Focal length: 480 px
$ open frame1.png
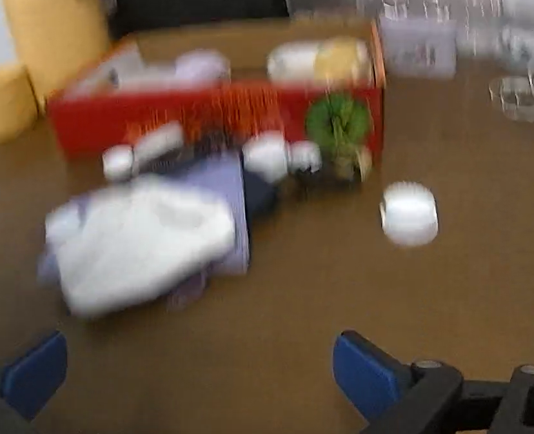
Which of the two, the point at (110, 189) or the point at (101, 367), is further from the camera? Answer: point at (110, 189)
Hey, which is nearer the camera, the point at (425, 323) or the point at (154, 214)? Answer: point at (425, 323)
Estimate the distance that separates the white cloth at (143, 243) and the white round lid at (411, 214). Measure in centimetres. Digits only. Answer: 17.7
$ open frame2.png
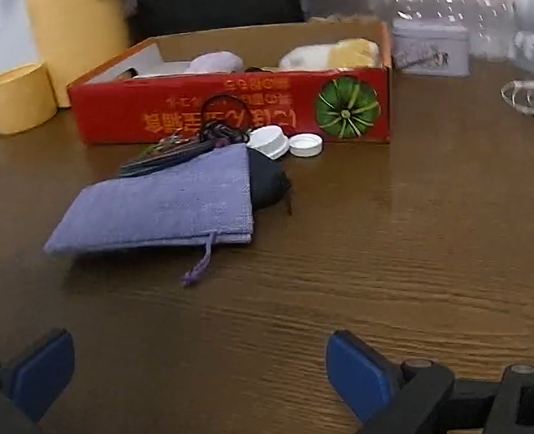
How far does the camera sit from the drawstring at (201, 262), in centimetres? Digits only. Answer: 29.1
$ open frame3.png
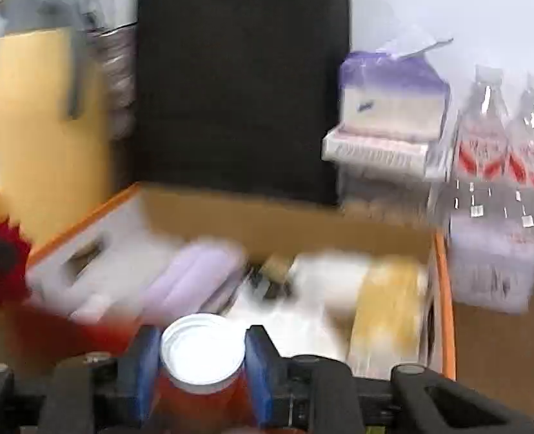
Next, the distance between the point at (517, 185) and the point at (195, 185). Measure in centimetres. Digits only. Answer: 37.6
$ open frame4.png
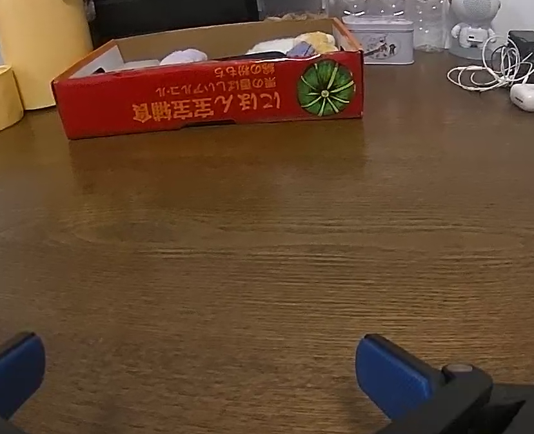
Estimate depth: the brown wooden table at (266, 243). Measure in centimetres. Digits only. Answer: 30.9
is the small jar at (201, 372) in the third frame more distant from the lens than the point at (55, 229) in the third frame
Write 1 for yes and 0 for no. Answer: 0
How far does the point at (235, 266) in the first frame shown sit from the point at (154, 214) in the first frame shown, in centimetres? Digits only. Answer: 6.1
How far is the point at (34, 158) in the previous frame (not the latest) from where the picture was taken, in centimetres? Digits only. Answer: 44.4
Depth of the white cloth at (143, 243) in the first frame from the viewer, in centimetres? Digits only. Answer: 29.0
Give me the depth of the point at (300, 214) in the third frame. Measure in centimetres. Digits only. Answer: 46.6
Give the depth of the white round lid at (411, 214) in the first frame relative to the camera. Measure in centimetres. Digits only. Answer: 31.5
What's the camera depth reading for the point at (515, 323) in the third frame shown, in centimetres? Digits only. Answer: 42.4
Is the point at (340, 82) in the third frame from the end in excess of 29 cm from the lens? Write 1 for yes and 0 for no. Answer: 1
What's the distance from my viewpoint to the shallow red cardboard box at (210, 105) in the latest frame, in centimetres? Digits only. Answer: 47.1
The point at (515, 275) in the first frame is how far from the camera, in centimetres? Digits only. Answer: 27.8
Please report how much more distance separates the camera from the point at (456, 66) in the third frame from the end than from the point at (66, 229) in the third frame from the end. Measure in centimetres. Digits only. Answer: 26.3
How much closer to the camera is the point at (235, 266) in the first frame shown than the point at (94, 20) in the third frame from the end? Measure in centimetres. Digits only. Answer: 27.3
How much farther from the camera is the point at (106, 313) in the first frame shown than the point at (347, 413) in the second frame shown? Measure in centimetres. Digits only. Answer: 8.5
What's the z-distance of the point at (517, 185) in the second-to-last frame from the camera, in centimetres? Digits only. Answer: 48.0
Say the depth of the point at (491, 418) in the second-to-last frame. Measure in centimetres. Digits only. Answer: 7.4
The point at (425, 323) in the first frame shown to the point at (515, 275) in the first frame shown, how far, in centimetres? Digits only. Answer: 7.7
